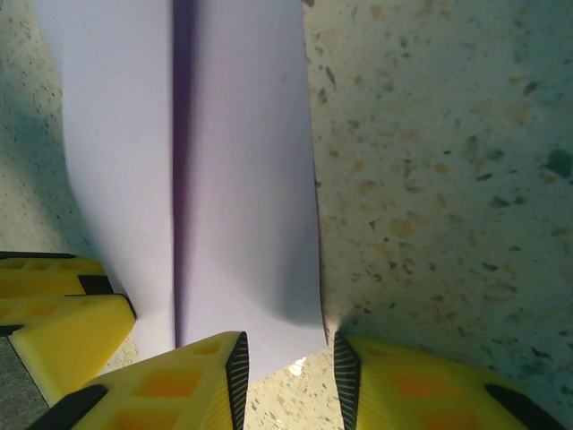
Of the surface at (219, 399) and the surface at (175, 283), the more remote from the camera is the surface at (175, 283).
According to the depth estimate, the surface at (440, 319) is three inches from the camera.
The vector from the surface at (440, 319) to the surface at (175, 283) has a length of four inches.
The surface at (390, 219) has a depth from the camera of three inches.
